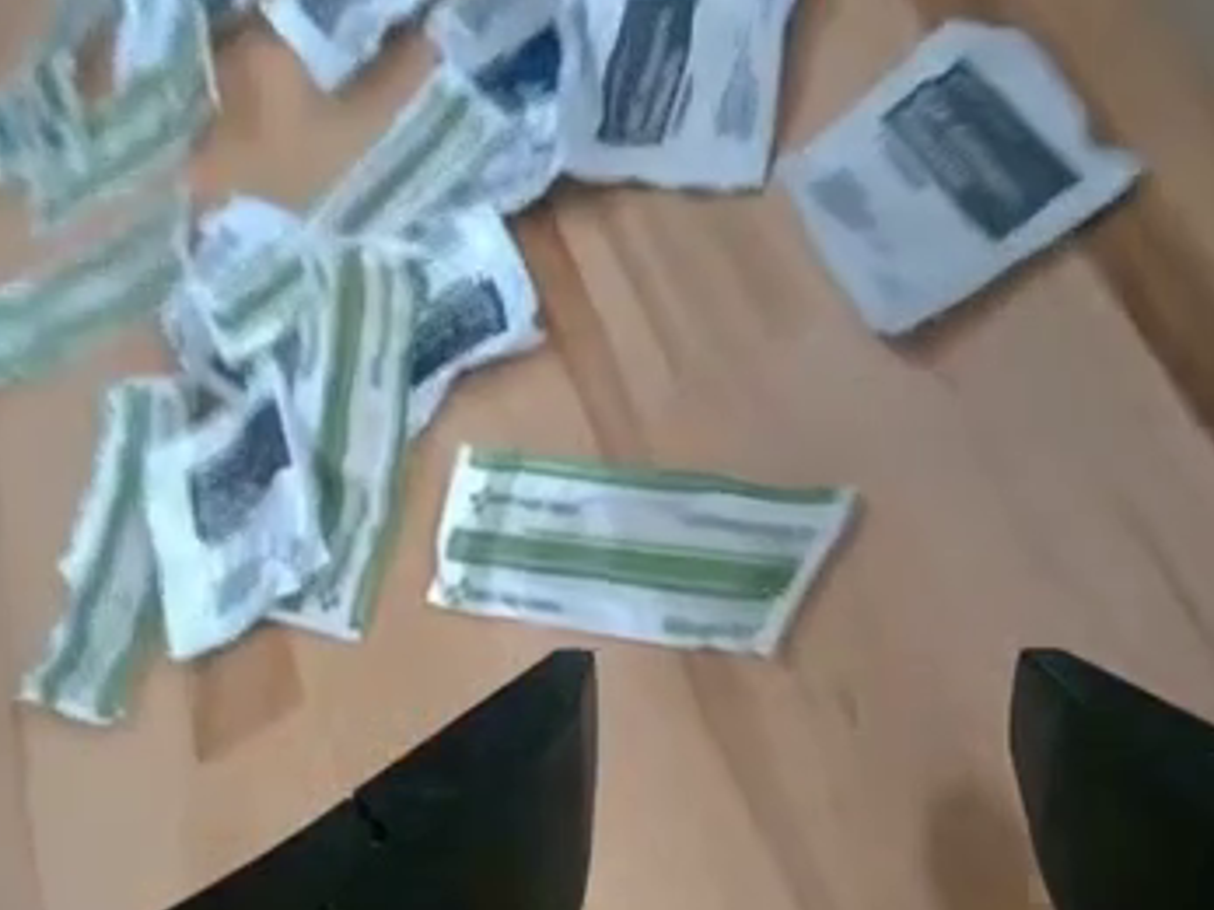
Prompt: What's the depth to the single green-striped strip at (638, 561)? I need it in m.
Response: It's 0.216 m away.

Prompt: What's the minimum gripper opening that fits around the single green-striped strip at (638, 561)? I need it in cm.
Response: Something like 3.3 cm.

